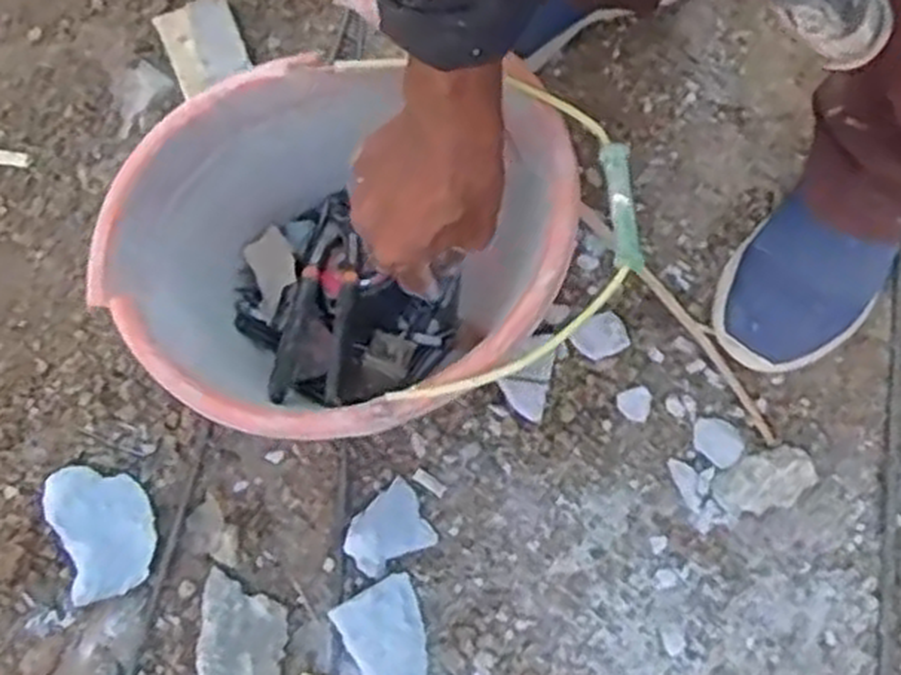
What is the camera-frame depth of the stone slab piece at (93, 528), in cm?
66.5
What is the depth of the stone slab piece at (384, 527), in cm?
68.6
